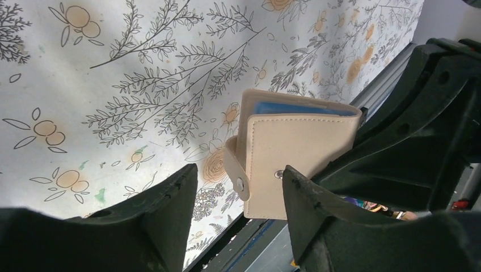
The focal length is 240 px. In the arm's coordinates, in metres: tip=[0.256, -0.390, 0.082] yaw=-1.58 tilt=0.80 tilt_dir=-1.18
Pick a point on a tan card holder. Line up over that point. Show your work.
Tan card holder: at (301, 141)
Where the gripper would land: (178, 127)
Gap right in the picture: about 0.045 m
Gap up in the picture: about 0.006 m, after correcting for the viewing angle (in raw pixels, the point is below the landing spot)
Picture right, in the arm's axes = (cos(yaw), sin(yaw)) = (cos(-1.58), sin(-1.58)) = (-0.009, -1.000)
Picture up, in the arm's axes = (-sin(yaw), cos(yaw)) = (1.000, -0.009)
Move = gap right * picture right + gap up * picture up = 0.045 * (-0.009, -1.000) + 0.006 * (1.000, -0.009) = (0.006, -0.045) m
Target = tip + move = (0.256, -0.390) + (0.006, -0.045) = (0.262, -0.435) m
Length of the move = sqrt(0.006^2 + (-0.045)^2) = 0.045 m
Already lined up (within 0.02 m)? 0.045 >= 0.02, so no
